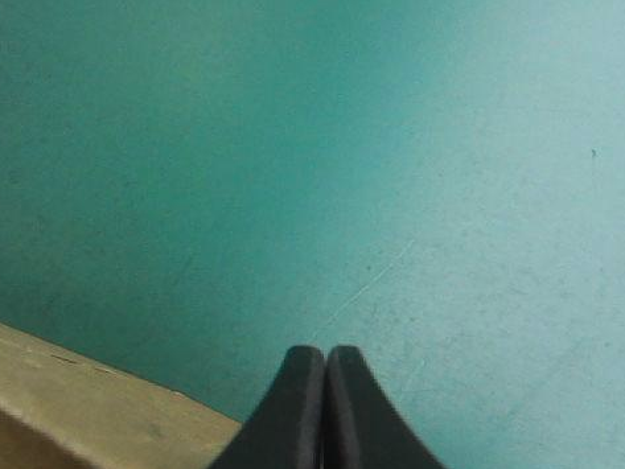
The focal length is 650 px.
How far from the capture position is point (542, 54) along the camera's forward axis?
1.066ft

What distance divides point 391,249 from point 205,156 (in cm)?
10.8

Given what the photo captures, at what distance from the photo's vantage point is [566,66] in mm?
321

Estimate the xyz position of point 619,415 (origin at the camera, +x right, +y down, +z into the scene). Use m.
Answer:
(0.125, 0.074, 0.269)

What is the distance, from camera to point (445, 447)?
10.86 inches

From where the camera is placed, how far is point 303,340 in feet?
0.98

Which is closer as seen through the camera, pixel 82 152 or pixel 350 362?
pixel 350 362

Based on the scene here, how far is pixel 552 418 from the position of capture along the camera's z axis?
273 millimetres

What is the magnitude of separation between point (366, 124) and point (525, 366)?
0.448ft

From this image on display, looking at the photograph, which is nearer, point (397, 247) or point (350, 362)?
point (350, 362)

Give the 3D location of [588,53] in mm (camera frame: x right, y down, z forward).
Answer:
(136, -89, 321)

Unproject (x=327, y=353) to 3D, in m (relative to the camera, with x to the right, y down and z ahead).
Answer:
(0.007, 0.053, 0.293)

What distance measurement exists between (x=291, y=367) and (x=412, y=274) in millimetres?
198

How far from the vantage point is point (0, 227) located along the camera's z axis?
1.128 feet

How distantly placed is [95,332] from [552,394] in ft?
0.69

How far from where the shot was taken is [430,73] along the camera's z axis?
1.085 feet

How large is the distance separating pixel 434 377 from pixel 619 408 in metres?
0.07

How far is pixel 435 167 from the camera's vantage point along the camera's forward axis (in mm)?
314

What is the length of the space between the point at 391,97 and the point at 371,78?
15 millimetres

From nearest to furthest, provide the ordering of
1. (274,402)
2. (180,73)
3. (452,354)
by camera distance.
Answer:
1. (274,402)
2. (452,354)
3. (180,73)

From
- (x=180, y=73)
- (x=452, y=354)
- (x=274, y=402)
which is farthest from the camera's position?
(x=180, y=73)

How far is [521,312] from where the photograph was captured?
0.946ft

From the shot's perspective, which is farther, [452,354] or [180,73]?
[180,73]
